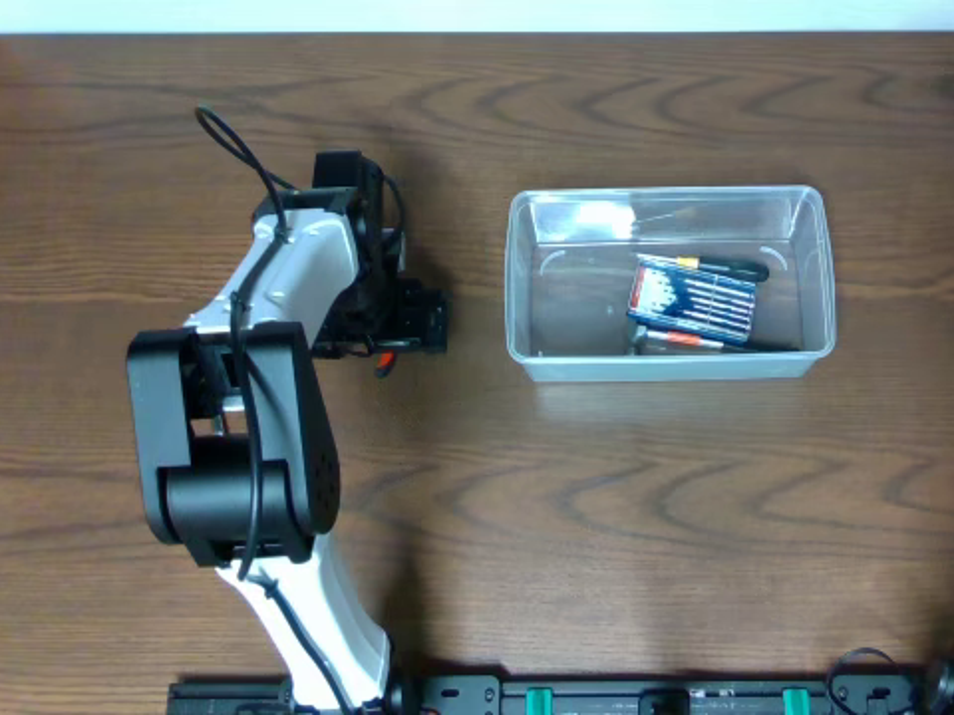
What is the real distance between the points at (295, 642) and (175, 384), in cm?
20.8
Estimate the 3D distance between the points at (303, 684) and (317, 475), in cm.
20.9
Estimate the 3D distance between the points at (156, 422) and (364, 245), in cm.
24.8
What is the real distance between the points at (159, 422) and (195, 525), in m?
0.06
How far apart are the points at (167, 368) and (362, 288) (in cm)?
27.6
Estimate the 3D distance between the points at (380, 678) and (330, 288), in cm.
29.6
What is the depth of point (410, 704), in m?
0.74
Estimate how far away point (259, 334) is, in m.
0.51
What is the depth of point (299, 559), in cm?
53.3
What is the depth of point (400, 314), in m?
0.85
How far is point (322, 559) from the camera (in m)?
0.59
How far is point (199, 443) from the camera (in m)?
0.52
